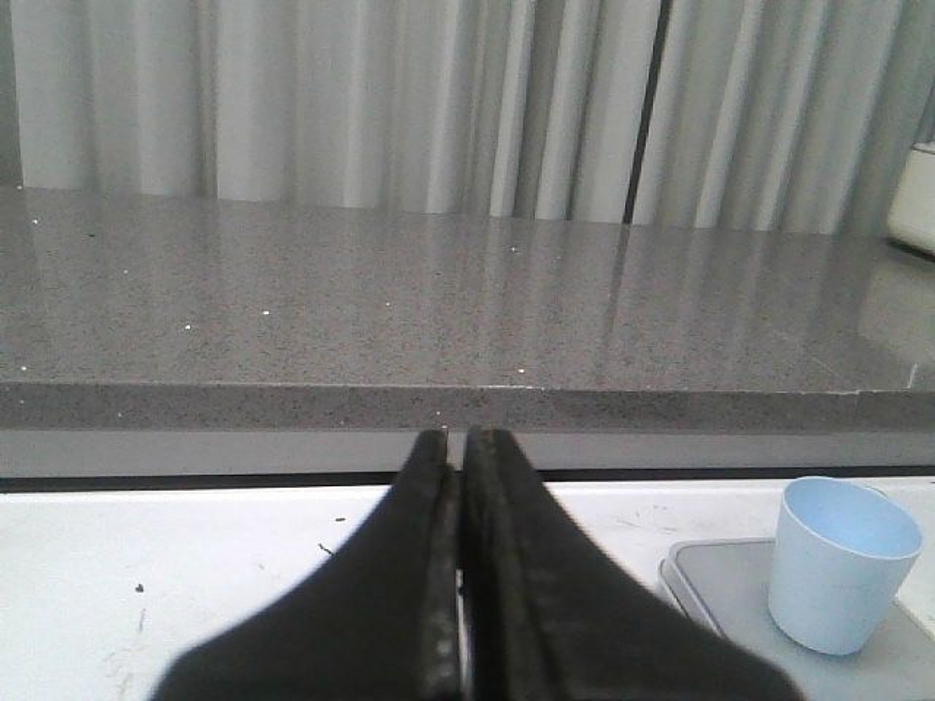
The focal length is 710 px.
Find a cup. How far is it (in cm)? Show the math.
Position in the image: (842, 599)
Endpoints: (827, 653), (858, 485)
Size in pixels = sqrt((858 - 827)^2 + (653 - 485)^2) = 171 px
True size ≈ 10.1 cm
Depth = focal length * true size / size in pixels = 710 * 10.1 / 171 = 41.9 cm
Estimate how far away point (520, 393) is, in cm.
60.3
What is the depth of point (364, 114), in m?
1.123
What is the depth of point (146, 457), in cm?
58.3
